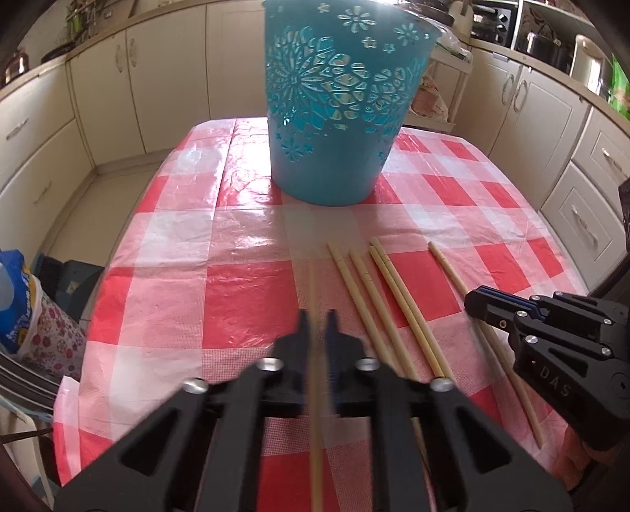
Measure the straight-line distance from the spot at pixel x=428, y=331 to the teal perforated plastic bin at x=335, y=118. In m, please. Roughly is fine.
0.14 m
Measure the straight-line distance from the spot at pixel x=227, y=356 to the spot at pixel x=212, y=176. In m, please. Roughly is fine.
0.16 m
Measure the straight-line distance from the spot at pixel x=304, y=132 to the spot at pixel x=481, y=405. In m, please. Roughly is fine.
0.21 m
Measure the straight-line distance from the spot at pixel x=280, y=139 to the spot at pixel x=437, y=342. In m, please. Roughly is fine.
0.18 m
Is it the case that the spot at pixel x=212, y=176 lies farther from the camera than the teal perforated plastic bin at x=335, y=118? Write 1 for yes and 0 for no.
1
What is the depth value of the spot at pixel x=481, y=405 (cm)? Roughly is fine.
10 cm
